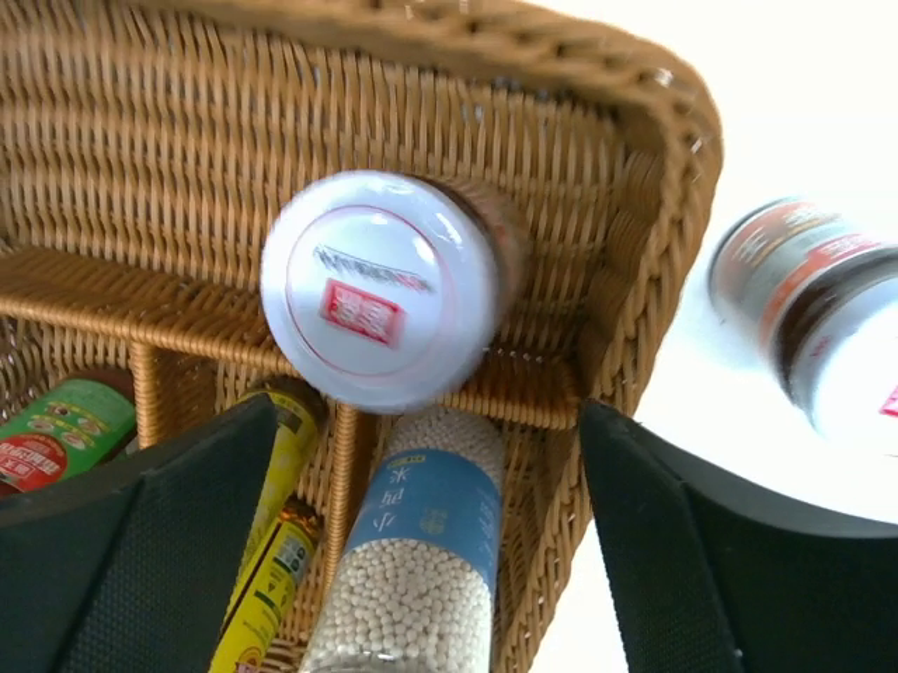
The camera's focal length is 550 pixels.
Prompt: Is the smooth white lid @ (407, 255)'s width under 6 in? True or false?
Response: true

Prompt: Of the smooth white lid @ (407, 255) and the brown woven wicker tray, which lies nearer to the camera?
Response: Looking at the smooth white lid @ (407, 255) and the brown woven wicker tray, the camera sits closer to the smooth white lid.

